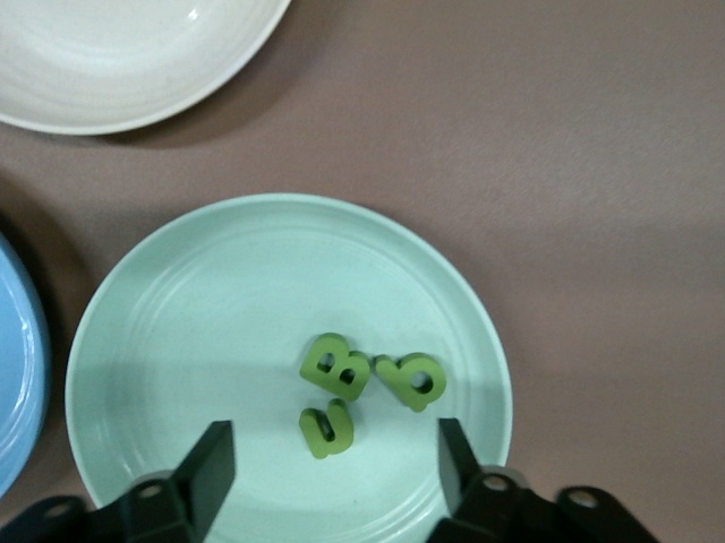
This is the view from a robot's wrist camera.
The point at x=385, y=313 and the pale green plate at x=227, y=294 are 0.078 m apart.
From the lens, the pale green plate at x=227, y=294 is about 0.213 m away.
From the lens, the point at x=385, y=313 is about 0.214 m away.
The point at x=73, y=293 is at a depth of 0.219 m.
From the lens, the point at x=540, y=467 is about 0.227 m away.
Relative to the camera, the point at x=33, y=68 sits at a depth of 0.197 m.
The range from the camera to the point at x=548, y=380 is 0.221 m.
